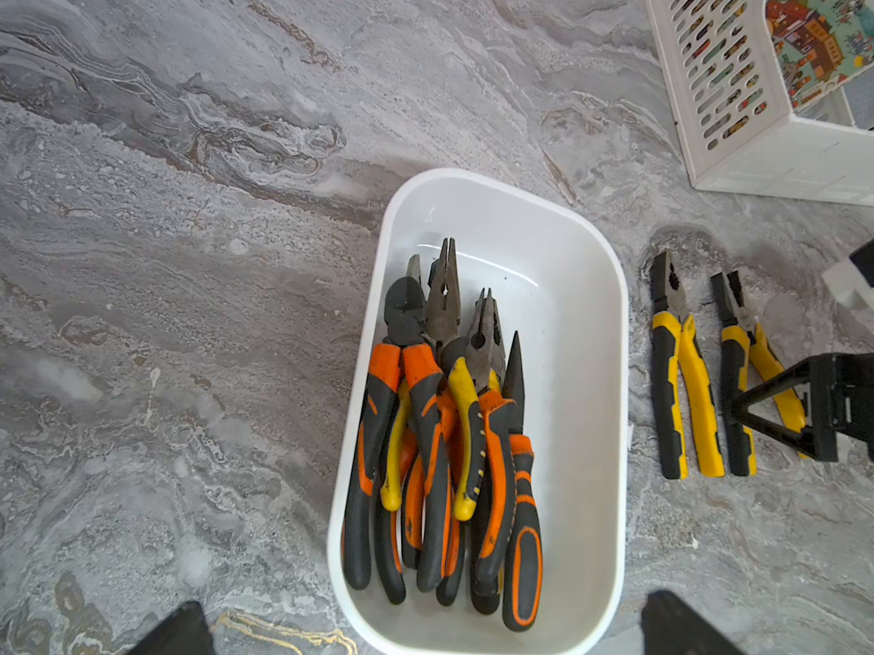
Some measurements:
From the end effector fingertips to the white storage box at (x=592, y=435) it is 206mm.
